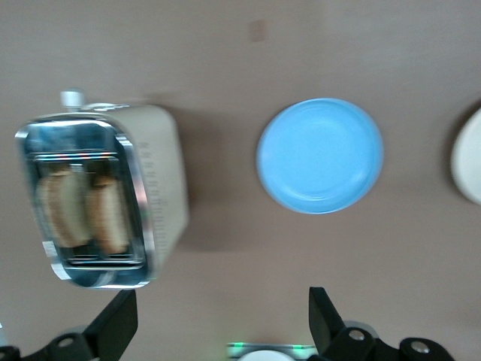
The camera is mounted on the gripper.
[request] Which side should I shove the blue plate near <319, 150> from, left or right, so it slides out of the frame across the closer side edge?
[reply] left
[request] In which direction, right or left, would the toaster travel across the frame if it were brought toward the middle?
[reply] right
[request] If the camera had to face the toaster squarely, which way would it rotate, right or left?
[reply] left
